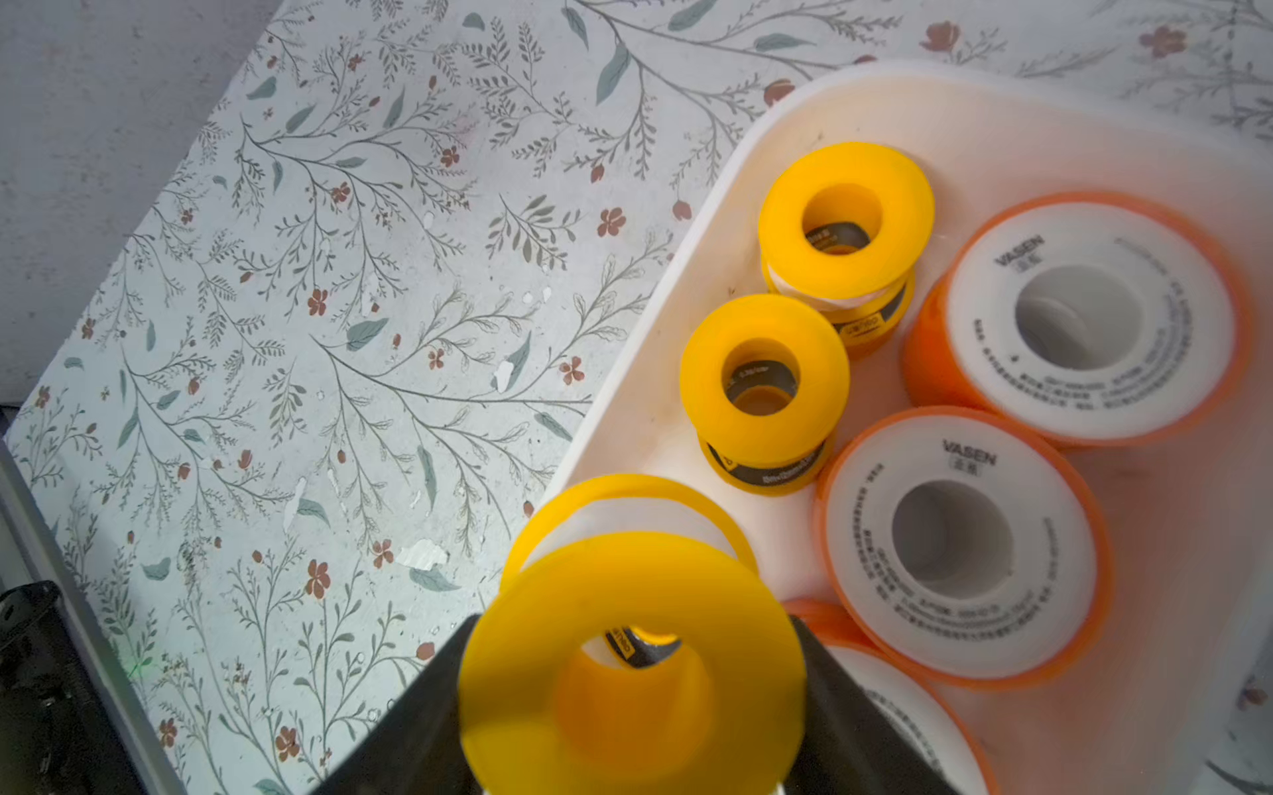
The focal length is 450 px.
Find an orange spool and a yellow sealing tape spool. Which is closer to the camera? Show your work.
Orange spool: pixel (1089, 395), depth ≈ 12.8 cm
Yellow sealing tape spool: pixel (696, 724), depth ≈ 7.7 cm
Depths: 7.7 < 12.8
Answer: yellow sealing tape spool
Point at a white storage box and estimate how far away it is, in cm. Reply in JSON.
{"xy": [1001, 125], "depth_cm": 14.5}
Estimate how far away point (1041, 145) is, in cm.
14.3
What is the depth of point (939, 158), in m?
0.162
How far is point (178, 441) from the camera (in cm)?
31.1
